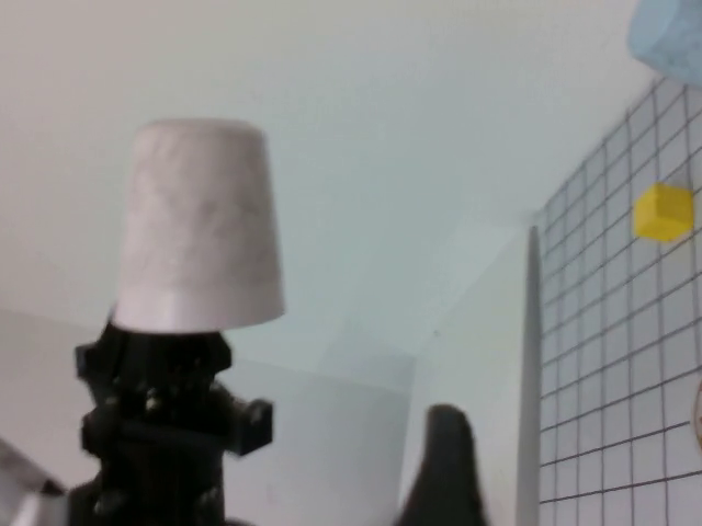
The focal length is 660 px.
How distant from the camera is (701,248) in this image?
1.869ft

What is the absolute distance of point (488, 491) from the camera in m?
0.921

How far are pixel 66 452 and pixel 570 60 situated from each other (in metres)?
1.384

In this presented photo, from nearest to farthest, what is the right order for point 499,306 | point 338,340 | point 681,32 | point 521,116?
point 681,32, point 521,116, point 499,306, point 338,340

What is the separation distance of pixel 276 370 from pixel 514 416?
98.9 cm

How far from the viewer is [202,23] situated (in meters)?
0.779

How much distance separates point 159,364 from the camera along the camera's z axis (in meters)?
0.362

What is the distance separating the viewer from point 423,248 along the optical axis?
3.745 feet

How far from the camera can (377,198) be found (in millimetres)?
1031

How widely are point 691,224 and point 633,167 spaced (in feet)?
0.499

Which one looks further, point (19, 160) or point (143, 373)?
point (19, 160)

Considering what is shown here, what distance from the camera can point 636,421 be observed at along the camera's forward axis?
23.83 inches

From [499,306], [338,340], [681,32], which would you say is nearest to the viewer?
[681,32]

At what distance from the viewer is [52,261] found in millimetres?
1430

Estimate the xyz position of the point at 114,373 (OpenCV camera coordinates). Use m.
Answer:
(-0.126, 0.056, 0.368)

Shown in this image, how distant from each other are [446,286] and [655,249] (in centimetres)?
62.3

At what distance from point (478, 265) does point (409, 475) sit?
1.100 m

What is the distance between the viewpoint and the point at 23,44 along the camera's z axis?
0.862 m

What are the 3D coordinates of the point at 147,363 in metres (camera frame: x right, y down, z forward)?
(-0.105, 0.050, 0.360)

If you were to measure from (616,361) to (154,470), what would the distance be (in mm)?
477

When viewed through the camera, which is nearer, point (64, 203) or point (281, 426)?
point (64, 203)

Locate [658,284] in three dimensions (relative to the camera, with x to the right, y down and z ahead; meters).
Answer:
(0.294, 0.012, 0.621)

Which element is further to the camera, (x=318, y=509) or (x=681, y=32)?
(x=318, y=509)
